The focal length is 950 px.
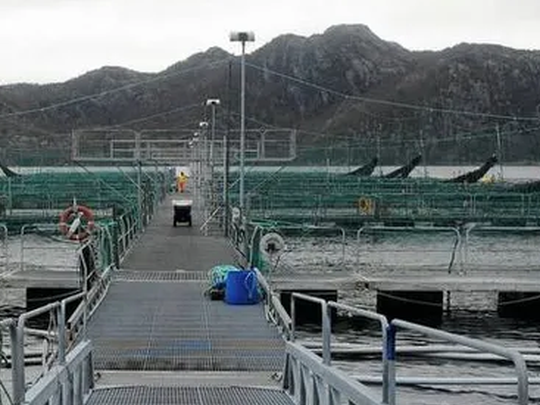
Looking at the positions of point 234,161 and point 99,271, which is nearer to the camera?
point 99,271

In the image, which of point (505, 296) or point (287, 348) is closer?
point (287, 348)

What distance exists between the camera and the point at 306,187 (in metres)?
64.4

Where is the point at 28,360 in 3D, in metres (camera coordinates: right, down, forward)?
(-4.69, 3.07, 17.99)

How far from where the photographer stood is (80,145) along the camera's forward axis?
5271 cm

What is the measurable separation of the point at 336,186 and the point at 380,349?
45.9 m

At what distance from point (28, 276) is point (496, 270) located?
46.5ft

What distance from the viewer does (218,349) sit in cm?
1361

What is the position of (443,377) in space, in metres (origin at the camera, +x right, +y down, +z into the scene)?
(3.20, 3.27, 18.10)

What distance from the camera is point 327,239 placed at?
169 feet

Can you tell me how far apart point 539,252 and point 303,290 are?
22.6 meters

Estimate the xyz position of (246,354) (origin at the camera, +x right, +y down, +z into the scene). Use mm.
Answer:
(-337, 2145, 13407)

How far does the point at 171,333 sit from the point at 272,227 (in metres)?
14.5

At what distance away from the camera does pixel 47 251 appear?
47.3 metres

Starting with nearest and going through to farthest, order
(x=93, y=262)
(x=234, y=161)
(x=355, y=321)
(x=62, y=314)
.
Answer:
1. (x=62, y=314)
2. (x=93, y=262)
3. (x=355, y=321)
4. (x=234, y=161)

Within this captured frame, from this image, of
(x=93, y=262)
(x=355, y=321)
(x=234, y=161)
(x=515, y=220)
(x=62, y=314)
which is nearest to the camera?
(x=62, y=314)

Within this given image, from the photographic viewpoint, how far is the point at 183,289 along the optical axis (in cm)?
1881

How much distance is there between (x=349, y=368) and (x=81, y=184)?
1821 inches

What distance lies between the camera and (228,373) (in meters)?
12.5

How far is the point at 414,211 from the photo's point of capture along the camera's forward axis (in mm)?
51769

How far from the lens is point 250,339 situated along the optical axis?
14.3 metres

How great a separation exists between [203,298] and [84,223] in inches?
318

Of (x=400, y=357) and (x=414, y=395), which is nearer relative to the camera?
(x=414, y=395)
